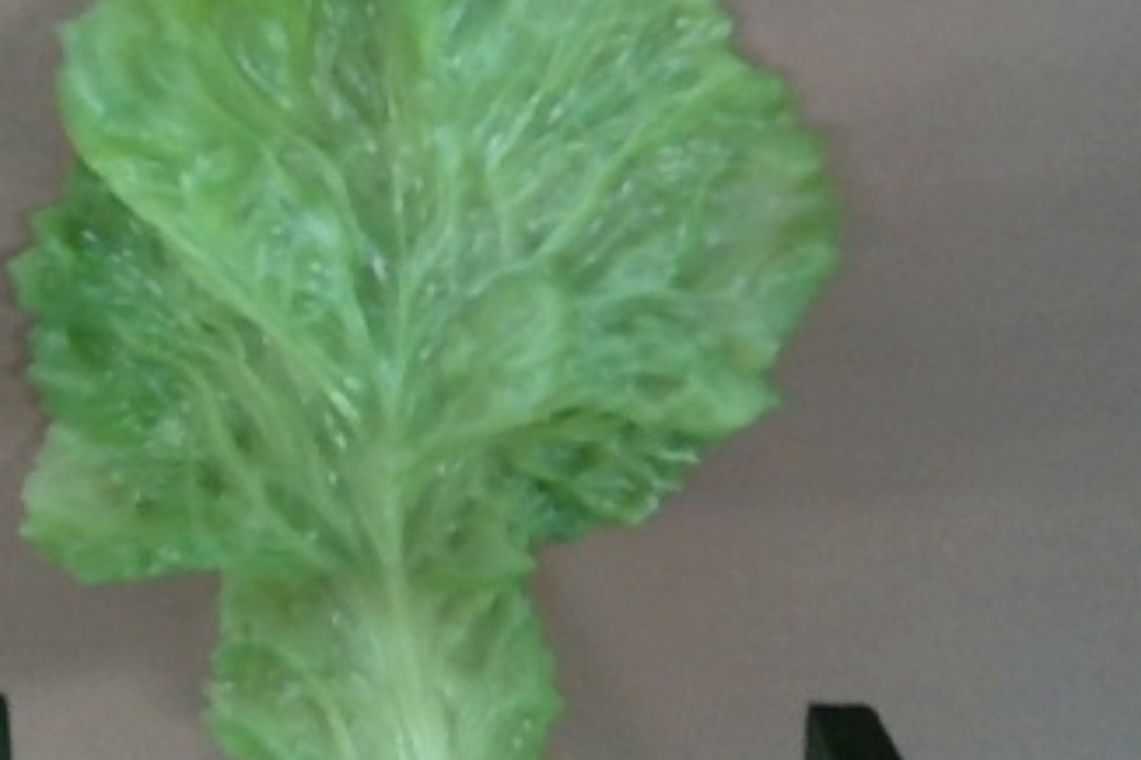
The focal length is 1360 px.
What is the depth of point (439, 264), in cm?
18.8
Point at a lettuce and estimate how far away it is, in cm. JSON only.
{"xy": [435, 236], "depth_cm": 18.7}
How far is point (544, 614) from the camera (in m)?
0.23
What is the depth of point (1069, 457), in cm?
23.3
